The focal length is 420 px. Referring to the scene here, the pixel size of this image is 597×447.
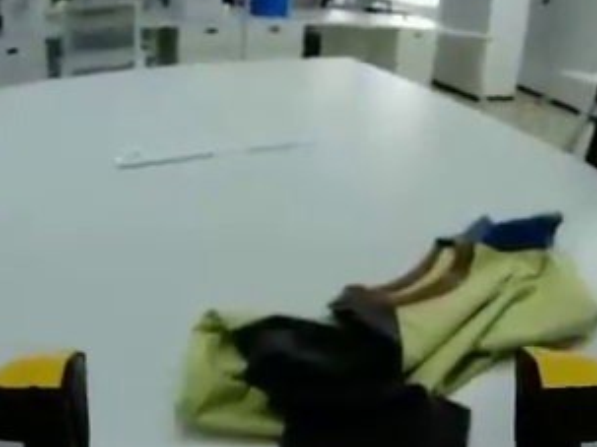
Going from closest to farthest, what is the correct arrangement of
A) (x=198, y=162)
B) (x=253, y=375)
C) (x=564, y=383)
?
(x=564, y=383) → (x=253, y=375) → (x=198, y=162)

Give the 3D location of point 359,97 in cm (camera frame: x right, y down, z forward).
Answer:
(13.0, -26.5, 85.1)

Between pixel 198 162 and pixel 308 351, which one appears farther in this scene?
pixel 198 162

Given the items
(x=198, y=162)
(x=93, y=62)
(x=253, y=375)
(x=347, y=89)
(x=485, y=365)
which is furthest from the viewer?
(x=93, y=62)

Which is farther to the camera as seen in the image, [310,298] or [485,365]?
[310,298]

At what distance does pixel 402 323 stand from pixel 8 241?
0.378 meters

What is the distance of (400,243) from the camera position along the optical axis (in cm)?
40.6

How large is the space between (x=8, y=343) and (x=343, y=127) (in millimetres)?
578

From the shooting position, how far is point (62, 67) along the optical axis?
75.82 inches

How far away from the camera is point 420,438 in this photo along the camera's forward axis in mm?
207

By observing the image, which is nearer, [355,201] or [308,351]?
[308,351]

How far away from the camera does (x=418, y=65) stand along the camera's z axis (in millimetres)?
3052

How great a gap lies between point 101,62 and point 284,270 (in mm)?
2163

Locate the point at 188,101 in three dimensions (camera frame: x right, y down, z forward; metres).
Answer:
(-0.211, -0.230, 0.754)

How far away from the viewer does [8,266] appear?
322mm

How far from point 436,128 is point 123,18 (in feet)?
6.328

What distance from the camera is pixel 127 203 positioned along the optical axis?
434 millimetres

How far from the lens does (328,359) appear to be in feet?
0.761

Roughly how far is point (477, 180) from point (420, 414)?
405 mm

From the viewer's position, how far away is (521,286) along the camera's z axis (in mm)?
312

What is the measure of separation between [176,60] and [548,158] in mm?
2202

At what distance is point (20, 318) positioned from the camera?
276 mm

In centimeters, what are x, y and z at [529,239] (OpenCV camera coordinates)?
(21.6, 1.9, 35.1)
